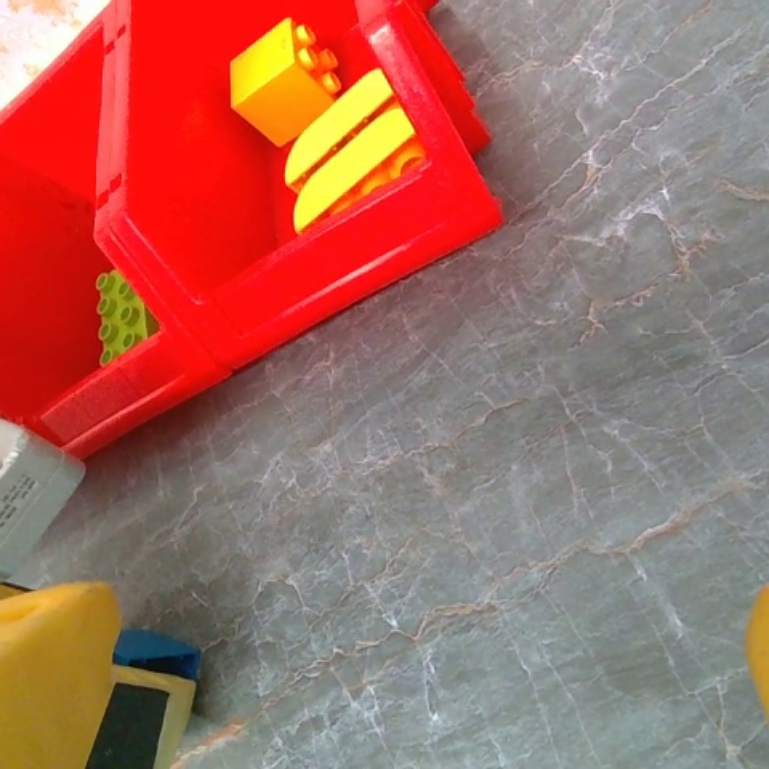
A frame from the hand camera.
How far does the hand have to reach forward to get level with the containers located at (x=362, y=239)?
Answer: Approx. 13.7 cm
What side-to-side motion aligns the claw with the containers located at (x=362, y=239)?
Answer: Left 2.3 cm
